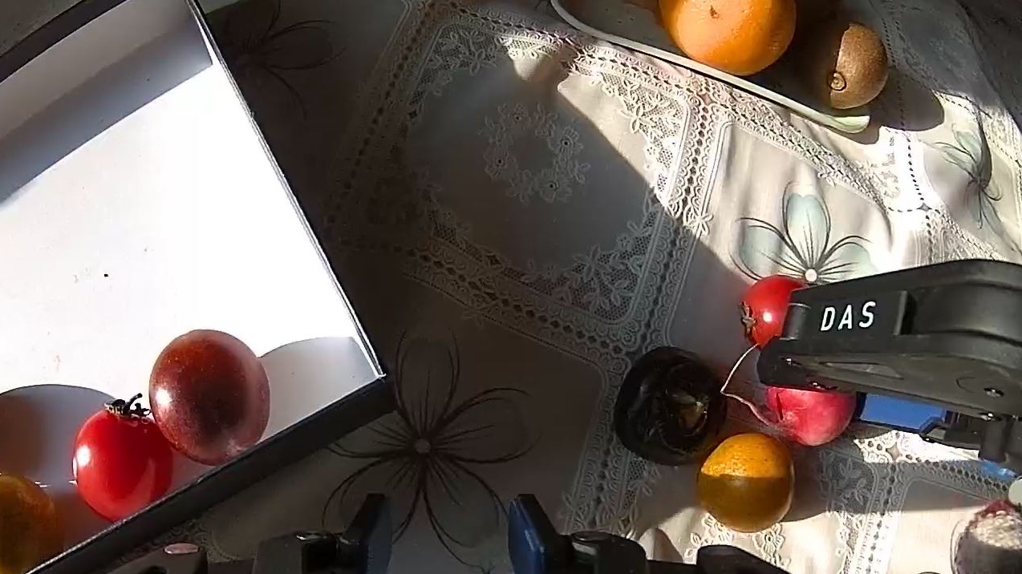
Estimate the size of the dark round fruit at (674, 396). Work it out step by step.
Actual size ≈ 4.1 cm
Endpoints: (652, 461), (690, 352)
Size in pixels = √((690 - 652)² + (461 - 352)²) = 115 px
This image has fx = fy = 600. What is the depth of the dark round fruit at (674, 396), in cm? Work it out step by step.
Distance from the camera = focal length × actual size / size in pixels = 600 × 4.1 / 115 = 21.4 cm
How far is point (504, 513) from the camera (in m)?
0.20
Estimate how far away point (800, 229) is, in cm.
22.1
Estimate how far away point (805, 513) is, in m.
0.21
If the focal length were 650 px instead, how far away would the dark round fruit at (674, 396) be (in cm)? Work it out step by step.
Distance from the camera = focal length × actual size / size in pixels = 650 × 4.1 / 115 = 23.2 cm
